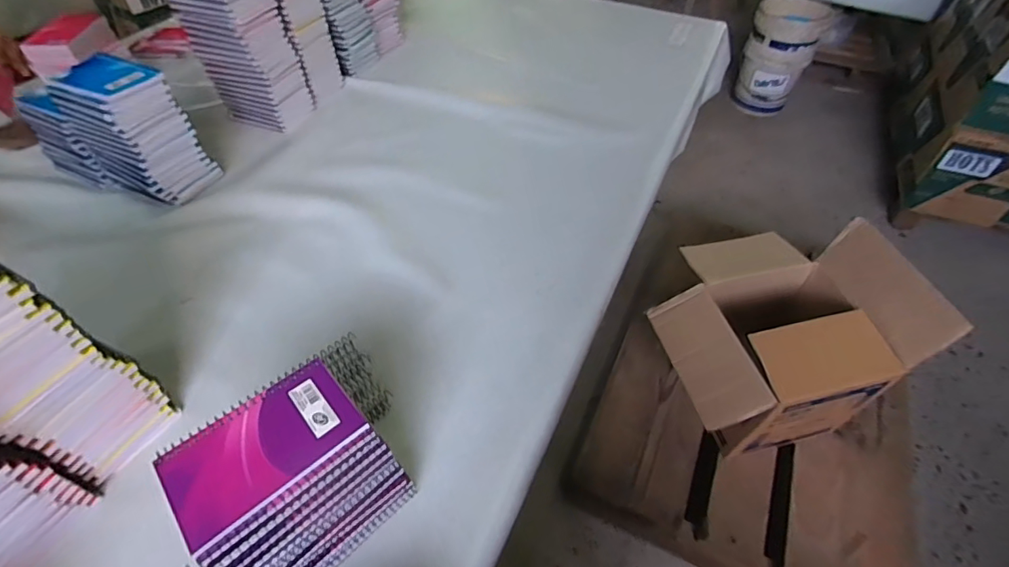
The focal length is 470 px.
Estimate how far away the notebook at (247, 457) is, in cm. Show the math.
Edges: (172, 510), (339, 384)
Real span ≈ 15.4 cm
Apparent span = √((339 − 172)² + (510 − 384)²) = 209 px
Depth = focal length × real span / apparent span = 470 × 15.4 / 209 = 34.6 cm
